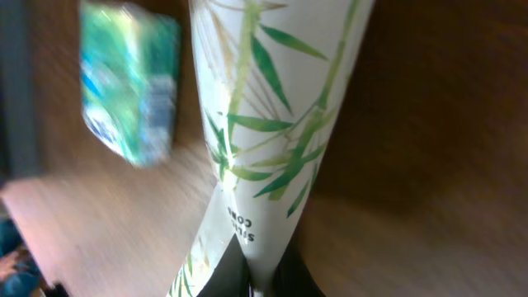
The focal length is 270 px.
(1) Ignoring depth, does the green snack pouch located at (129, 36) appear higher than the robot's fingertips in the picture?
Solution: yes
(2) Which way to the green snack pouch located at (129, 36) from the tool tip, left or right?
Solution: left
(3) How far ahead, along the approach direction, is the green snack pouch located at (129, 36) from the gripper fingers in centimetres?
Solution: 6.4
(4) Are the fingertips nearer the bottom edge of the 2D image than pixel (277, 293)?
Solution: no
